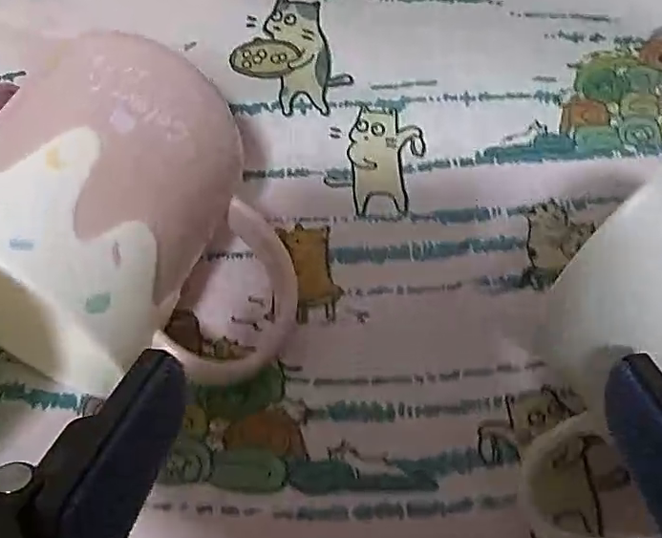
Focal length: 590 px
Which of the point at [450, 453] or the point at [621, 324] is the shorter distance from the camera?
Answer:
The point at [621, 324].
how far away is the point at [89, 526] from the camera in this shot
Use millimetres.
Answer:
75 millimeters.
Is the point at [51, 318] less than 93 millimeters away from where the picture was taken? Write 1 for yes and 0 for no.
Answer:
0
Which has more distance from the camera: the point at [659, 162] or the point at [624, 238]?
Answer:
The point at [659, 162].
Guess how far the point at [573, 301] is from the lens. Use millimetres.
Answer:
128 millimeters.
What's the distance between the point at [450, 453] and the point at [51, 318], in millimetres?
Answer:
113 millimeters.
